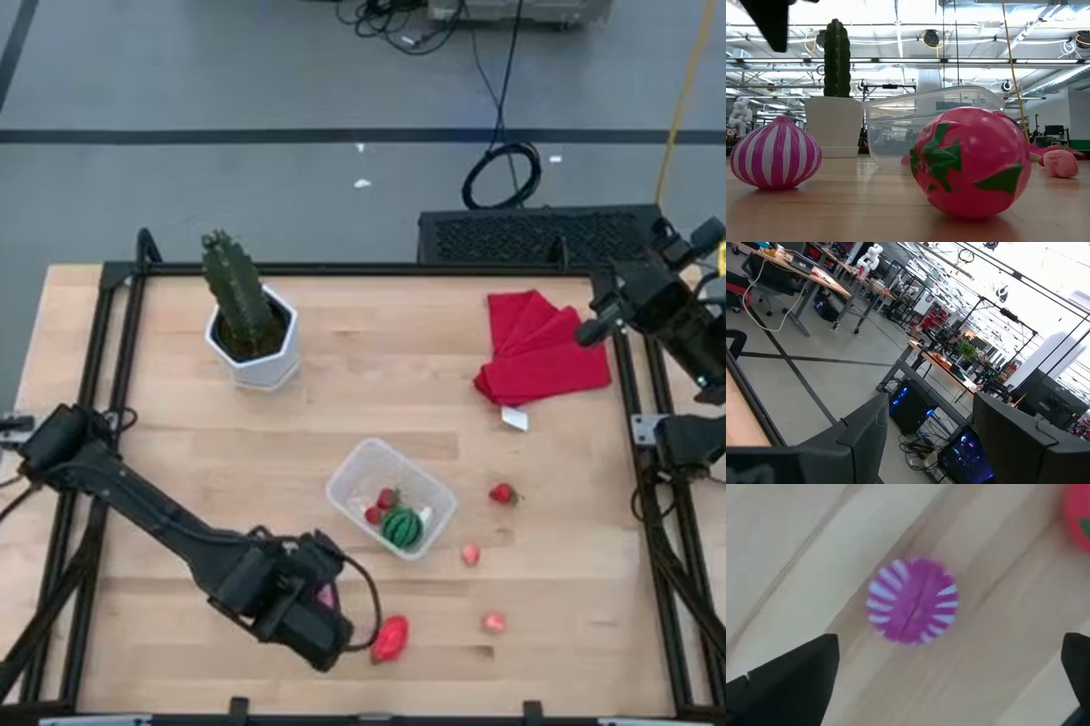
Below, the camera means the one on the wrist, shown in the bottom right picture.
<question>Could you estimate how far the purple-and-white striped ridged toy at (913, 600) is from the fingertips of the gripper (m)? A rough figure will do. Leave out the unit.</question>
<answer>0.07</answer>
